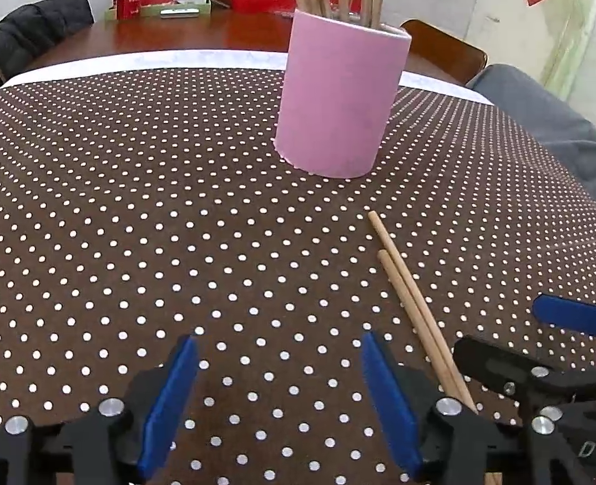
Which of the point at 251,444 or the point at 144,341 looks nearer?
the point at 251,444

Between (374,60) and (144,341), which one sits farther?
(374,60)

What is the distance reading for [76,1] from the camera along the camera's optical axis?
60.6 centimetres

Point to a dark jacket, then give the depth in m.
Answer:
(25, 32), 0.443 m

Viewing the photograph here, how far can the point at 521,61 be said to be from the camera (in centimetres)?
145.1

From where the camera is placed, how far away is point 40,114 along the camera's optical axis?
25.2 centimetres

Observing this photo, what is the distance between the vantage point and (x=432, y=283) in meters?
0.188

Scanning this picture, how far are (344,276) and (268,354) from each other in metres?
0.061

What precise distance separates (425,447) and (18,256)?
0.676ft

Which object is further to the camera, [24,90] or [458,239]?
[24,90]

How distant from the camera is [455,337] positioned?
163mm

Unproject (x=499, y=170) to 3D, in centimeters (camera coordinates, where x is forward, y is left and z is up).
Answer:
(32.2, -22.0, 8.0)

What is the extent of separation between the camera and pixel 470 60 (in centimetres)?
75.1

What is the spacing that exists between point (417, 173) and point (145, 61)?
36.5 cm

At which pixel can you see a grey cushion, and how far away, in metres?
(552, 121), 0.520 metres

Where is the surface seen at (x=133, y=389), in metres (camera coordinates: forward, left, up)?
(0.079, 0.044, -0.040)

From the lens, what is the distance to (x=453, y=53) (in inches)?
31.97

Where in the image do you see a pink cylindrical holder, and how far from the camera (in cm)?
(341, 99), 20.1 cm

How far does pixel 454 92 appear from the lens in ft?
1.681

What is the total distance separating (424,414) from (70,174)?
243mm

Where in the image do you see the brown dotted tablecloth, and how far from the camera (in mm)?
(80, 226), 167 mm
